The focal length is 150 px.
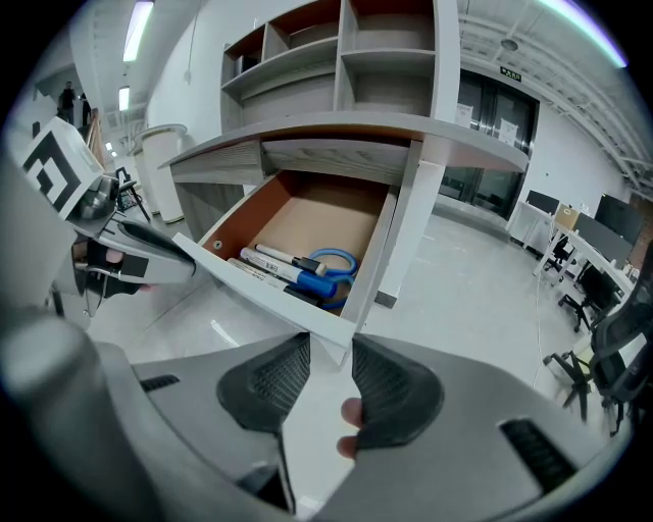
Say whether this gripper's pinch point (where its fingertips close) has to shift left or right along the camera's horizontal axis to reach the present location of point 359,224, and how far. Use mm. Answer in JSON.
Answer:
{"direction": "right", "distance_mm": 47}

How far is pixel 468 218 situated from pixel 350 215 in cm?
299.1

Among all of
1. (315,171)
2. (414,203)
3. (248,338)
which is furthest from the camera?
(248,338)

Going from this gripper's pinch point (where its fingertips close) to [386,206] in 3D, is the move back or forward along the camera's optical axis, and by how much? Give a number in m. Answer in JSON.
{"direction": "forward", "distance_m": 0.038}

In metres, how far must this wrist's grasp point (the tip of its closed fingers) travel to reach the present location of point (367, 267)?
0.058

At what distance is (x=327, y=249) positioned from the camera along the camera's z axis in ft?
0.600

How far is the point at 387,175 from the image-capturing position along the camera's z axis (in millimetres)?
154

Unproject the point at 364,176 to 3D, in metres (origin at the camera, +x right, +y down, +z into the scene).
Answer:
(0.041, -0.098, 0.169)

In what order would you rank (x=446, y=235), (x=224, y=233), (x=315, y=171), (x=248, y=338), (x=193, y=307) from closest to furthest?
(x=224, y=233)
(x=315, y=171)
(x=248, y=338)
(x=193, y=307)
(x=446, y=235)

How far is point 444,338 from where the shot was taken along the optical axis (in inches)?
25.12

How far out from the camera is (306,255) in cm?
18.7

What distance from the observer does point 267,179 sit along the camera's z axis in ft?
0.680

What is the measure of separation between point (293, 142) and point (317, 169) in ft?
0.158

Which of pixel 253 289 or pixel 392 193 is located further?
pixel 392 193

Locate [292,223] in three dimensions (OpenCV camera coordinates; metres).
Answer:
(-0.057, -0.053, 0.223)

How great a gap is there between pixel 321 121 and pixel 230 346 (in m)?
0.806

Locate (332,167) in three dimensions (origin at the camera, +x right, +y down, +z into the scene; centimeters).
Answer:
(0.2, -11.6, 17.8)

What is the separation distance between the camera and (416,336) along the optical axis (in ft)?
2.173

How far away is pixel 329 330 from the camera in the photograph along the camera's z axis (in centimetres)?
8.1

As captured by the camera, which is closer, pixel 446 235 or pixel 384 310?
pixel 384 310

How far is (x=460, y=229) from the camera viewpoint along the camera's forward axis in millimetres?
1814

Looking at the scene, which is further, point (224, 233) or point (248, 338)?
point (248, 338)

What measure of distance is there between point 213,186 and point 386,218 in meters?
0.809

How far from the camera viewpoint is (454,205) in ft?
7.251

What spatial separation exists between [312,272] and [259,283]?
0.195ft

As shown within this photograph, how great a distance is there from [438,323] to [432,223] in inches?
65.18

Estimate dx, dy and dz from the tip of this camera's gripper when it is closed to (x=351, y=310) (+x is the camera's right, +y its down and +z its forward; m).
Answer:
(0.022, -0.015, 0.002)
